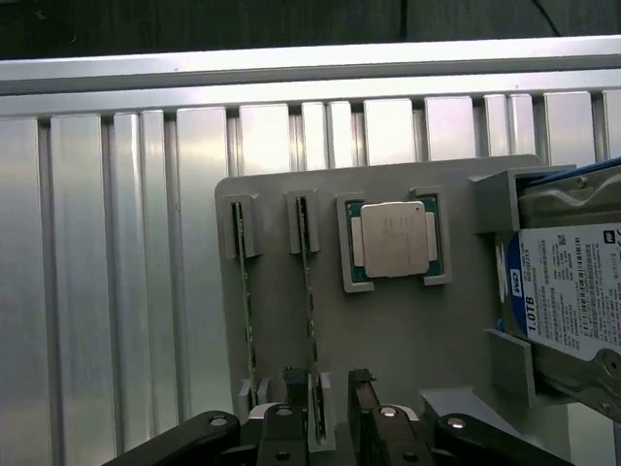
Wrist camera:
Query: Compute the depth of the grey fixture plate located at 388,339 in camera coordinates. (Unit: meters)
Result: around 0.233 m
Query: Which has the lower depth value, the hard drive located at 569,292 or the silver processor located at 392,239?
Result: the hard drive
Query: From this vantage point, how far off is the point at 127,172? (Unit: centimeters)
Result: around 24.3 cm
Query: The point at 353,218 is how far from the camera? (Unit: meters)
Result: around 0.223 m
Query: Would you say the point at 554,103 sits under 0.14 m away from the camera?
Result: no
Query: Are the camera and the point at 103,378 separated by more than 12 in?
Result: no
